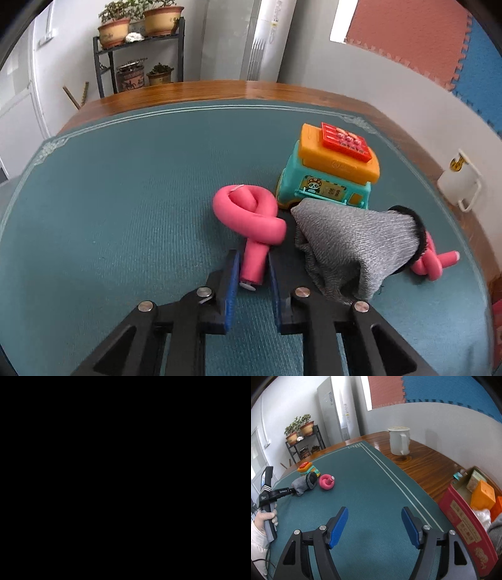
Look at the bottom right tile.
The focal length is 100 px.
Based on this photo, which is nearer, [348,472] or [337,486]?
[337,486]

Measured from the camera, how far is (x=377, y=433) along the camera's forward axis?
69.3 cm

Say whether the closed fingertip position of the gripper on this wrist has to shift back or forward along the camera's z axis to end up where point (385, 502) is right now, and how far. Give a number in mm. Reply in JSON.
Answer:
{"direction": "forward", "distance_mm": 66}

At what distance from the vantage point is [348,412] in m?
1.023

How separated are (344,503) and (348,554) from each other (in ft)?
0.381

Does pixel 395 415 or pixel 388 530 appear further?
pixel 395 415

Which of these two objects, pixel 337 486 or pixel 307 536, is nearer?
pixel 307 536

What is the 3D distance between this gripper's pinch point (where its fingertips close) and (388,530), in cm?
5.3

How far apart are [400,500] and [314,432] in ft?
5.025

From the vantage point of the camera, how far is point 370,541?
0.139m

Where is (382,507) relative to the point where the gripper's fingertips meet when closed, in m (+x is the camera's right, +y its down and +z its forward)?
(0.015, 0.012, 0.059)

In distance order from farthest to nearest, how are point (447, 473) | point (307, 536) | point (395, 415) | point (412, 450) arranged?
point (395, 415), point (412, 450), point (447, 473), point (307, 536)

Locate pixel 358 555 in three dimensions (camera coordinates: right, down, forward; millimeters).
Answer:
(-26, 116, 121)

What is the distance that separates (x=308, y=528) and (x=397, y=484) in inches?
9.34

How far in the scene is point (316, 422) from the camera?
3.996 ft

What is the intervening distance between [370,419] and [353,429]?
1.195 feet

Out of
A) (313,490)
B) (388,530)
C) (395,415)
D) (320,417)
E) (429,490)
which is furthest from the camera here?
(320,417)

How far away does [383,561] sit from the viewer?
109 millimetres

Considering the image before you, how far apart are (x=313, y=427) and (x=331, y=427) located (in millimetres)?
288

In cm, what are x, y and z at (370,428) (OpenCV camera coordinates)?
(-4.8, -67.7, 106.4)

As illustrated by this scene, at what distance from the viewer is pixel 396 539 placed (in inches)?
5.29

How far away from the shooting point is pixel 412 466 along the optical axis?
0.925ft

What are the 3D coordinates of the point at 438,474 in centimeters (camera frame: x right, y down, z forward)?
(18.7, -2.5, 23.4)

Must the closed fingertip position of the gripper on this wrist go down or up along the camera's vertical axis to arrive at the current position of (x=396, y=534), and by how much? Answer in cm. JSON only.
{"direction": "down", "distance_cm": 4.9}

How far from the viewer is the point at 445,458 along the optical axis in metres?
0.294

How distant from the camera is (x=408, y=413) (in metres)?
0.407

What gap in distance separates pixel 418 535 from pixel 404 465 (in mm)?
257
